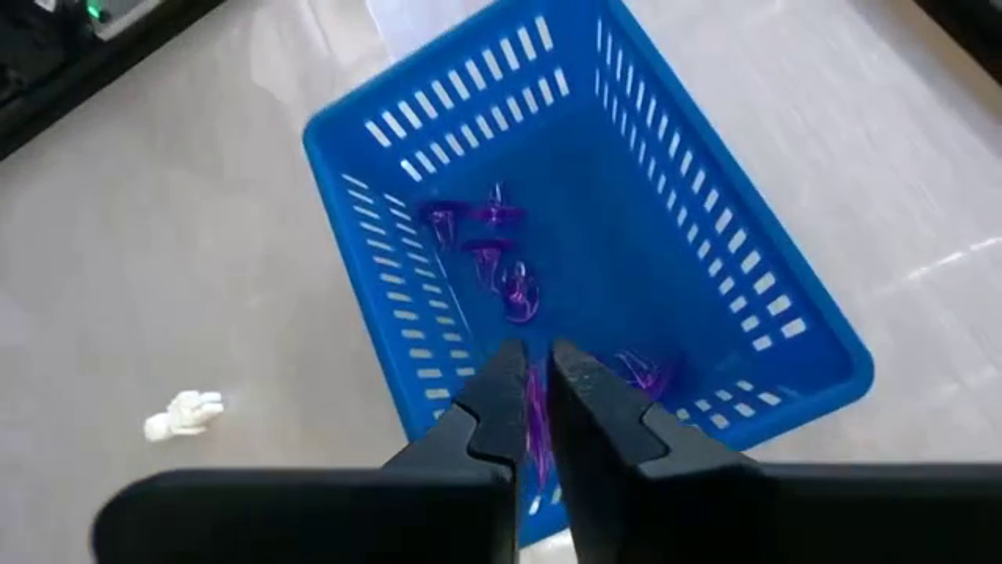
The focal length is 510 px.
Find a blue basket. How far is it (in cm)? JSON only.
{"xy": [537, 102], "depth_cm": 20.7}
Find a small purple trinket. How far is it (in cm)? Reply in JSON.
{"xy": [520, 292], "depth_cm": 20.2}
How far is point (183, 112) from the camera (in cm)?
28.7
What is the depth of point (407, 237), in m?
0.203
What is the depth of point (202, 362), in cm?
24.2
